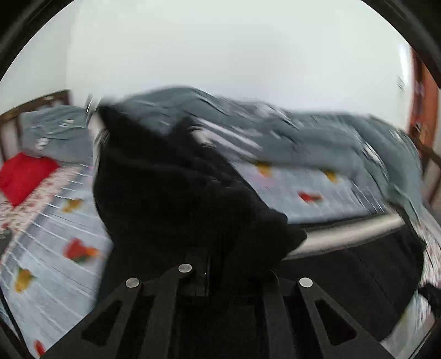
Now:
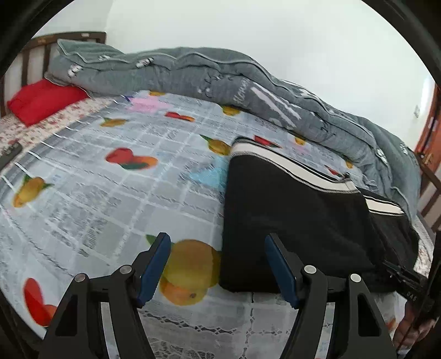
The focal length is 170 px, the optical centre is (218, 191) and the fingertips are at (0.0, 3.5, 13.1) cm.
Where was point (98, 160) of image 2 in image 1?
[61, 255]
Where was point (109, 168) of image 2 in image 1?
[68, 264]
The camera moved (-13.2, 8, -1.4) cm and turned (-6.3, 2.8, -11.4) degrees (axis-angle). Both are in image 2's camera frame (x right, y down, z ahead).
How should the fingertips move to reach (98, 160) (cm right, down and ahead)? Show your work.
In image 1: (61, 255)
Lens distortion: too large to triangulate
Depth by eye ≈ 19.8 cm
Right of the camera ≈ -17.2 cm
Down from the camera ≈ -4.5 cm
From the fingertips = (right, down, depth) − fingertips = (-17.2, -4.5, 19.8) − (0.0, 3.5, 13.1) = (-17.2, -8.0, 6.7) cm
Would the fingertips close on that exact spot? no
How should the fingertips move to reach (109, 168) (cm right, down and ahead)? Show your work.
In image 1: (68, 264)
Lens distortion: too large to triangulate
Depth by eye ≈ 19.2 cm
Right of the camera ≈ -14.5 cm
Down from the camera ≈ -3.1 cm
From the fingertips = (right, down, depth) − fingertips = (-14.5, -3.1, 19.2) − (0.0, 3.5, 13.1) = (-14.5, -6.6, 6.1) cm
Would the fingertips close on that exact spot? no
